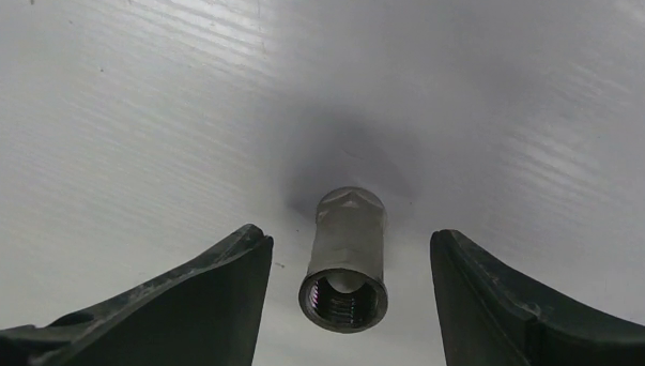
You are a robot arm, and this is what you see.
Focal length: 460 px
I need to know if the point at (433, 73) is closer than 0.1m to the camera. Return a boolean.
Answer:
false
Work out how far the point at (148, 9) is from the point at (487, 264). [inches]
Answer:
roughly 4.8in
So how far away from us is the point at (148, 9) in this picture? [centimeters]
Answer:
It's about 14.4cm away.
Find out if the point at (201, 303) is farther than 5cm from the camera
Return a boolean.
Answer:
true
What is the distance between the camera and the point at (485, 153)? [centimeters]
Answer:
About 15.4cm.
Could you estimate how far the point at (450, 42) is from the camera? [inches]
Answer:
Around 5.4in.
